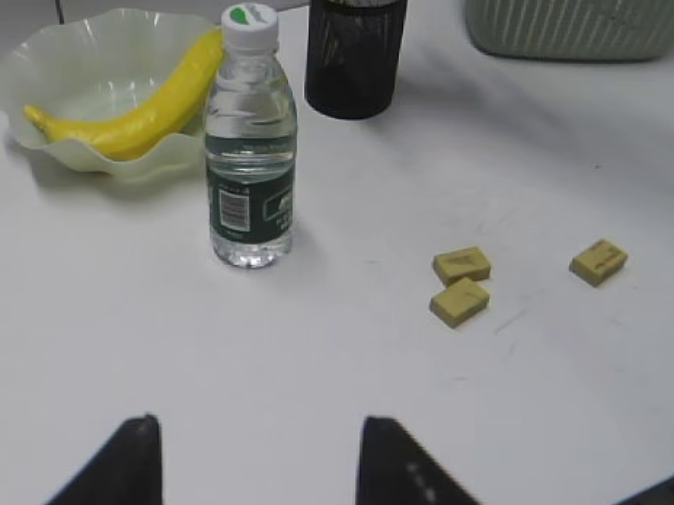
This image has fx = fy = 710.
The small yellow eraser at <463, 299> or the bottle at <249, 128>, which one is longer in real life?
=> the bottle
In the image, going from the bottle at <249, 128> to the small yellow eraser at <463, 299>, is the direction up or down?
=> down
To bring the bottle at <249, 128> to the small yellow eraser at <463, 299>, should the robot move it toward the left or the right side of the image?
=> right
